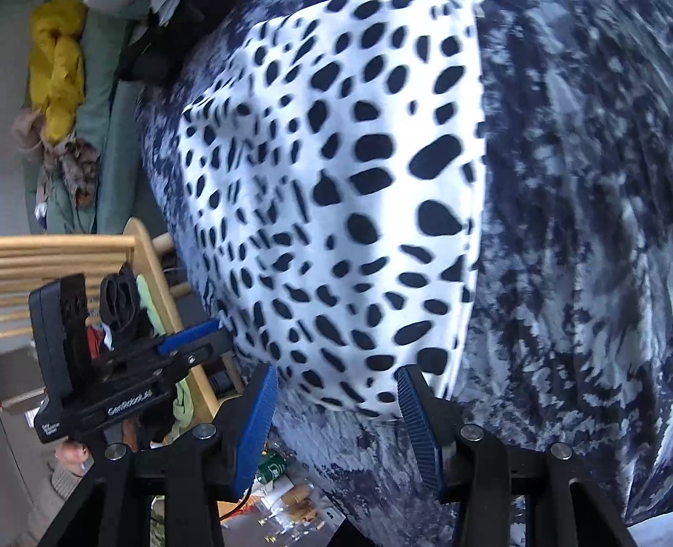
[request] What distance separates pixel (x=469, y=124) from the camera, in inches? Tell me briefly.
[reply] Looks like 4.2 inches.
[request] Depth to pixel (x=589, y=158), please. (Unit: inches) Tell me briefly.
[reply] Maybe 4.2 inches.
[request] Need depth of pixel (x=239, y=423) from the camera. (Unit: inches) Answer in a sentence.
[reply] I'd say 2.8 inches.
[request] the depth at pixel (x=292, y=62), in inches? Tell me briefly.
[reply] 4.9 inches from the camera.
[request] need distance pixel (x=589, y=158) to pixel (x=427, y=249)
(Unit: inches) Tell me briefly.
[reply] ~3.9 inches
[request] Which is at a greater distance from the camera, pixel (x=197, y=52) or pixel (x=202, y=131)? Answer in a sentence.
[reply] My answer is pixel (x=197, y=52).
[request] what depth is pixel (x=427, y=249) at
(Unit: inches) Tell me briefly.
[reply] Looks like 5.0 inches.
[request] dist pixel (x=202, y=131) to pixel (x=239, y=423), in inches? Tell me briefly.
[reply] Roughly 7.8 inches in a straight line.
